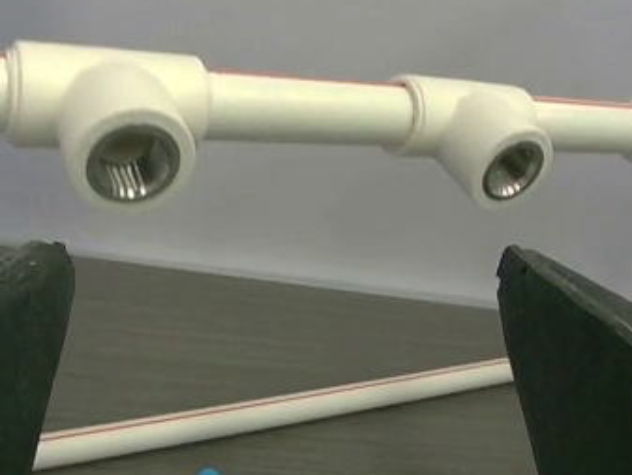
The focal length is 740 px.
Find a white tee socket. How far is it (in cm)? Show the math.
Location: (481, 132)
Edge pixels: (407, 137), (553, 152)
Apparent size = sqrt((553 - 407)^2 + (152 - 137)^2) = 147 px
Actual size: about 5.7 cm
Distance from the camera = focal length * actual size / apparent size = 740 * 5.7 / 147 = 28.7 cm
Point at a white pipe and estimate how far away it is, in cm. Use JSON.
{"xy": [105, 442], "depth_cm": 56.6}
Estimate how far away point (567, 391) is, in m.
0.114
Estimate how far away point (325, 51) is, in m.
0.784
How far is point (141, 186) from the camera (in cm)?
22.2
